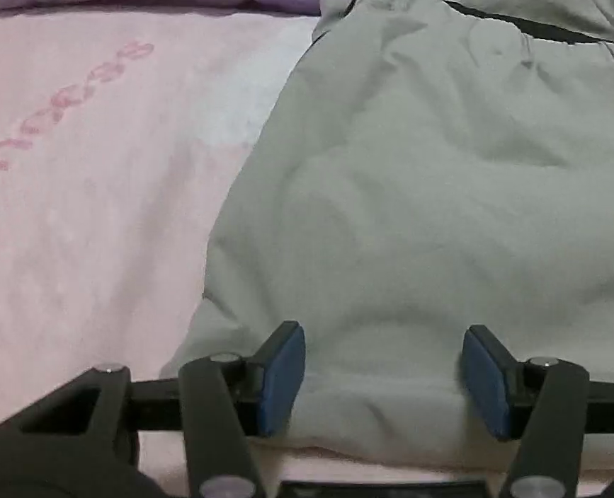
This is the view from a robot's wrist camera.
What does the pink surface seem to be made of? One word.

Fabric

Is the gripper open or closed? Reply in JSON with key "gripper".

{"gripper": "open"}

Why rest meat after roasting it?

Resting lets the juices settle back through the meat, so less runs out when it is cut.

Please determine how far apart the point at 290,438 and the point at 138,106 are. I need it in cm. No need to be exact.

21

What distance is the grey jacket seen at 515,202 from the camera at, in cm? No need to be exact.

18

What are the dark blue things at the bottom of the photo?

They are the pads on the gripper's fingertips.

